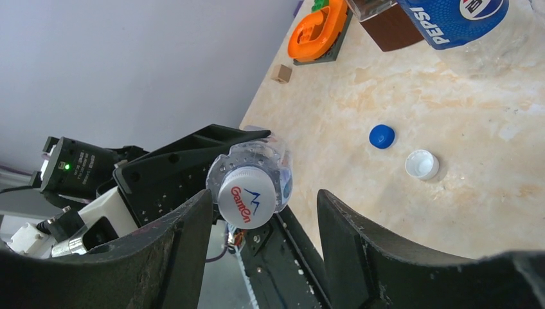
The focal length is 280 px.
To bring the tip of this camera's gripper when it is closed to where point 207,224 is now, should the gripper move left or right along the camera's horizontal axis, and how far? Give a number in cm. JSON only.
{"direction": "left", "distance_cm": 2.7}

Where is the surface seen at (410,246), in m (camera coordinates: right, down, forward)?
(0.039, 0.025, 0.078)

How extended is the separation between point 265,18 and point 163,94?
0.320 metres

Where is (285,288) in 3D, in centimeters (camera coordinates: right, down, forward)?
(2.0, 20.2, 42.3)

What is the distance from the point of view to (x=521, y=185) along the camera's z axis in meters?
0.232

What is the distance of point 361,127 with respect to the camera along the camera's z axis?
39.7cm

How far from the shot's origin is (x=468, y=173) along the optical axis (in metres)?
0.267

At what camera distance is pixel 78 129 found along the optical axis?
66.5 cm

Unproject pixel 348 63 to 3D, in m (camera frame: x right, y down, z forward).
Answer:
(0.126, -0.154, 0.459)

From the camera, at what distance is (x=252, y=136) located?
23.1 cm

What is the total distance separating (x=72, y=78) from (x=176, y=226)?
27.25 inches

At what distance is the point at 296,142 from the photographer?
0.516 meters

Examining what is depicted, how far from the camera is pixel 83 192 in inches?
10.59

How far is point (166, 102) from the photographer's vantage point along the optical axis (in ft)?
2.328

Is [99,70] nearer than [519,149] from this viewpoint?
No

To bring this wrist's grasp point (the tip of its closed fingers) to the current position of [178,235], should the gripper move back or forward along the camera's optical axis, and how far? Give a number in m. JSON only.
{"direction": "back", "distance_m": 0.060}

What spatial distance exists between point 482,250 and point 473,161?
8.3 cm

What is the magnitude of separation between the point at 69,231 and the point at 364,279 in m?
0.206

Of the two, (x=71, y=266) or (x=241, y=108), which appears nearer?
(x=71, y=266)

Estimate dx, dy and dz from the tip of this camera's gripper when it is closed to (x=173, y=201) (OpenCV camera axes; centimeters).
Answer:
(-8.4, 1.9, 9.7)

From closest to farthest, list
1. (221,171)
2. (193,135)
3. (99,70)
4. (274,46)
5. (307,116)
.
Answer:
1. (221,171)
2. (193,135)
3. (307,116)
4. (99,70)
5. (274,46)

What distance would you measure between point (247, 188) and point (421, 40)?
334mm

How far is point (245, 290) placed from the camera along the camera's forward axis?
506mm

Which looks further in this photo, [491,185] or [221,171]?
[491,185]

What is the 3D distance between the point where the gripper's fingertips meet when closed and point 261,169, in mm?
20

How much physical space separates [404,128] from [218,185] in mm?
262

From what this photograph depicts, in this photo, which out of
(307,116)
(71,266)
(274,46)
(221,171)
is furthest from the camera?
(274,46)
